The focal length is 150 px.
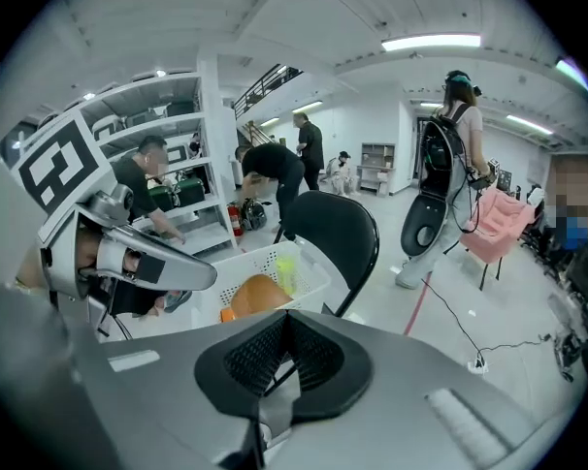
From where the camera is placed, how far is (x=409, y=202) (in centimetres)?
286.6

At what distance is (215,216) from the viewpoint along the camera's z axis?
1897 mm

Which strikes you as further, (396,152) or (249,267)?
(396,152)

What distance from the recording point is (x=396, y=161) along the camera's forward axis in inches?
112.92

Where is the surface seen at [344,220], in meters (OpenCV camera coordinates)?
(0.134, -0.038, 0.375)

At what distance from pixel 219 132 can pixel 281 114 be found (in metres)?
4.925

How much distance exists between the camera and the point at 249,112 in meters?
4.430

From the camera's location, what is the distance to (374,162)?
3.255 m

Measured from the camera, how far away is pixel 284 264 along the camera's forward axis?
499 millimetres

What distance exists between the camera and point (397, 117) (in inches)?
96.41

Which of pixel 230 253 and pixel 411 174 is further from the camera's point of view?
pixel 411 174

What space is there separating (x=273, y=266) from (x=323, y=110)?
518.8cm

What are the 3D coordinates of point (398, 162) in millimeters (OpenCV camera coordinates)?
(2522, -1755, 2928)

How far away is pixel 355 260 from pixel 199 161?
1442 mm

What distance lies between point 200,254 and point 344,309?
1735 mm

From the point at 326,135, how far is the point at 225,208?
4237 mm

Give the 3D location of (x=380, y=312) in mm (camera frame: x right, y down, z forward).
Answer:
(602, 531, 862)

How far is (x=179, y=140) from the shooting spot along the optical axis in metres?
0.987

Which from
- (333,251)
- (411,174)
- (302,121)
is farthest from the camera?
(411,174)

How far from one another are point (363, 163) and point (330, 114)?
1.864 m

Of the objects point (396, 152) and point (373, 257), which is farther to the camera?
point (396, 152)

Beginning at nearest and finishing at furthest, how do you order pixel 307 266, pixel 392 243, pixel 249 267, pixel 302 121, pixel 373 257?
pixel 373 257, pixel 307 266, pixel 249 267, pixel 392 243, pixel 302 121

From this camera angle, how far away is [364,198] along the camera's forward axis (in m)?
3.175
